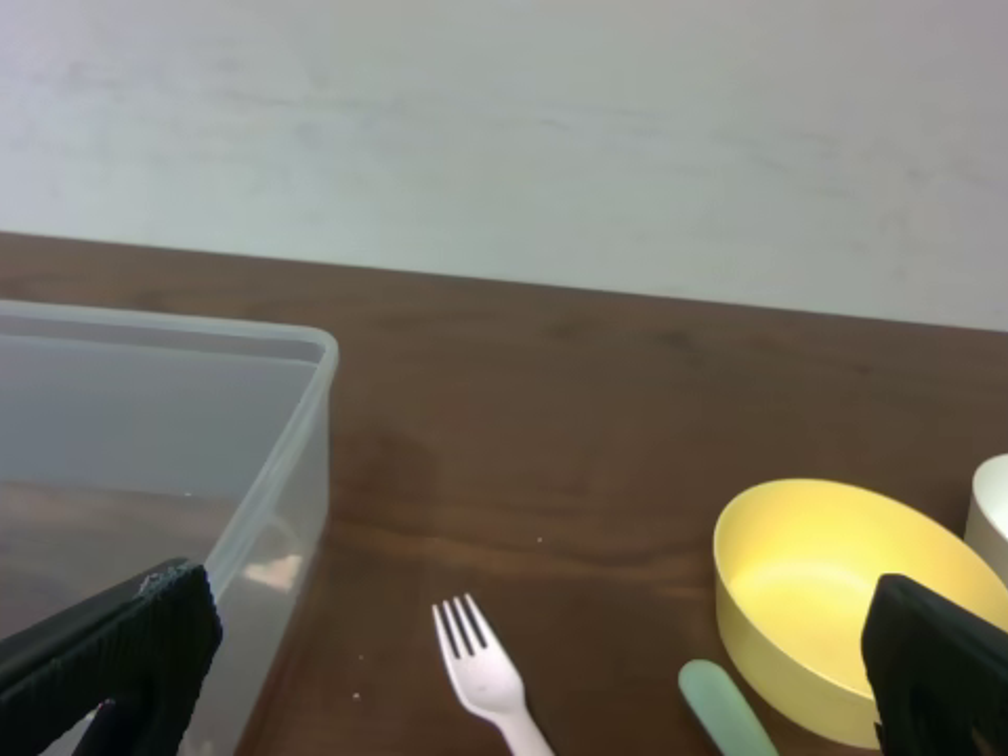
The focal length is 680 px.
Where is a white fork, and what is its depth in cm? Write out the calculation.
Pixel: (486, 681)
Edge pixels: (458, 697), (514, 669)
Size in pixels = sqrt((514 - 458)^2 + (697 - 669)^2) = 63 px
True size: about 2.5 cm
Distance = focal length * true size / size in pixels = 680 * 2.5 / 63 = 27.0 cm
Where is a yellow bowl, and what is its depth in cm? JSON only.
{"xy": [813, 536], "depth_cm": 33.3}
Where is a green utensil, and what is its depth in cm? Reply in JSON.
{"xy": [729, 721], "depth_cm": 26.4}
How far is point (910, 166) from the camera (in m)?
0.54
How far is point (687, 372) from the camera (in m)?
0.51
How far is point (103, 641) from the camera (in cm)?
7.3
